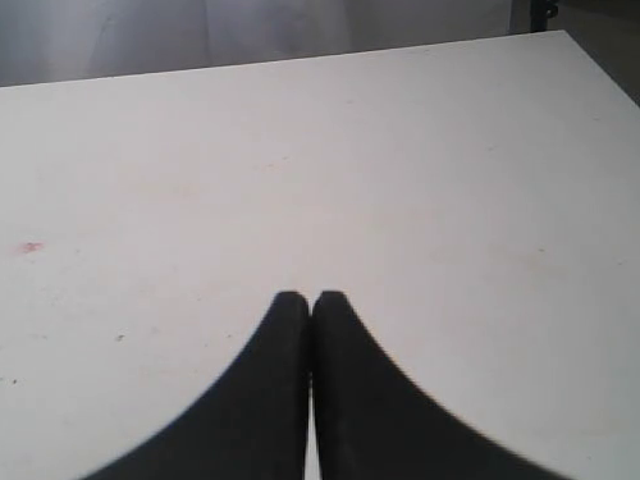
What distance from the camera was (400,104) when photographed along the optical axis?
56.2 cm

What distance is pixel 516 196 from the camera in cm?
44.3

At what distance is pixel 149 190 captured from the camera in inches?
19.11

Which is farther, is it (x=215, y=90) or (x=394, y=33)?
(x=394, y=33)

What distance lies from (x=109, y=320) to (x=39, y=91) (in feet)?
1.226

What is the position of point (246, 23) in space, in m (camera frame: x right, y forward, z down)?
(-0.093, 0.780, -0.273)

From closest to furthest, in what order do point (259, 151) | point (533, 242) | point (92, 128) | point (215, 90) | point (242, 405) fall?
point (242, 405)
point (533, 242)
point (259, 151)
point (92, 128)
point (215, 90)

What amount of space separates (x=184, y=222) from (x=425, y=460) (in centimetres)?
40.1

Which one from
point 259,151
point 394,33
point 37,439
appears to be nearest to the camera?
point 37,439

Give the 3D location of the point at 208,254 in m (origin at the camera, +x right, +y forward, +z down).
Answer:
(-0.075, 0.420, 0.009)

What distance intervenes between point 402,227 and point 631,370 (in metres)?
0.158

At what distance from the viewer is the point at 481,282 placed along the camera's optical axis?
0.381 meters

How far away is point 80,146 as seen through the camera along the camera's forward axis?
54.8 centimetres

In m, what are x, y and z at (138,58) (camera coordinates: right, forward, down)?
(-0.237, 0.808, -0.238)

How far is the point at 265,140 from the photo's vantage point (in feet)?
1.748

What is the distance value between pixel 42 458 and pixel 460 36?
30.21 inches

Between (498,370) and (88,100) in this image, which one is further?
(88,100)

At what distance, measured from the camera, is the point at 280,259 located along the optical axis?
1.344 feet

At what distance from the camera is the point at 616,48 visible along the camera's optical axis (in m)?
2.099

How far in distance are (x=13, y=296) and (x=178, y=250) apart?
10.6 cm

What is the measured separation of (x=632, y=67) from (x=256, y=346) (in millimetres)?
2201

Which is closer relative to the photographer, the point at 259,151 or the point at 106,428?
the point at 106,428

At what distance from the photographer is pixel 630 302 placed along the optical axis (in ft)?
1.180
